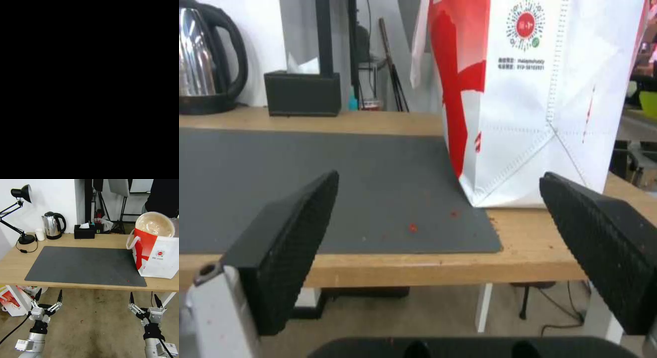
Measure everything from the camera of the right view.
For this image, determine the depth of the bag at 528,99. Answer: about 31.2 centimeters
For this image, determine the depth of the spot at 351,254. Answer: about 26.8 centimeters
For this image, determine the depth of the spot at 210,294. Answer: about 6.0 centimeters
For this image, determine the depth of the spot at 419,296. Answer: about 133.6 centimeters
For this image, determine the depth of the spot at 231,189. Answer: about 35.5 centimeters
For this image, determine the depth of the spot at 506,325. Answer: about 120.1 centimeters
